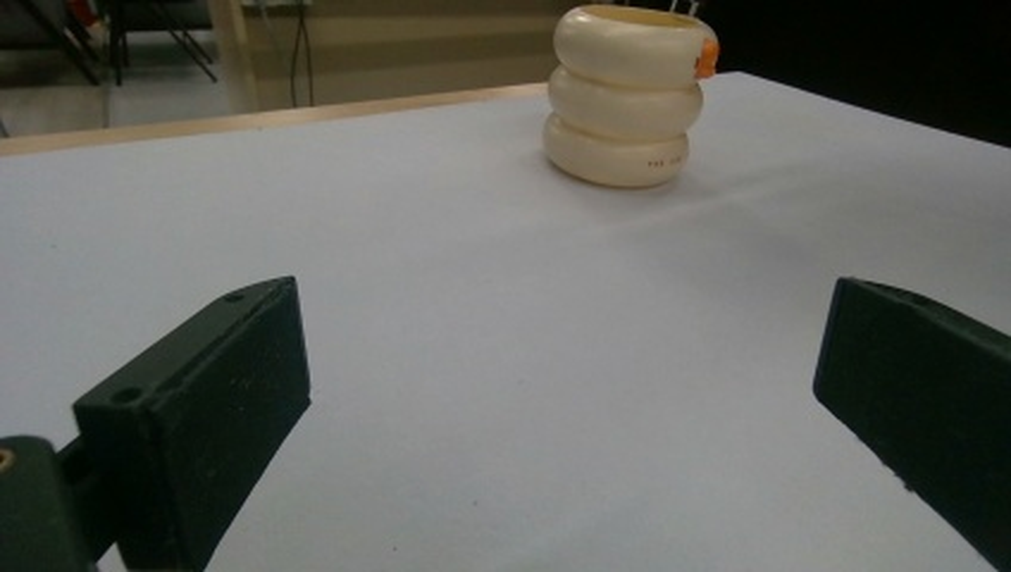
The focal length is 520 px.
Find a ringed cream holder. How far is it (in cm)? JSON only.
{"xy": [637, 53], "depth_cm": 29.6}
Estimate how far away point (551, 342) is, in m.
0.22
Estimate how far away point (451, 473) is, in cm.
16.5
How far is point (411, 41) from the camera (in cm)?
150.7
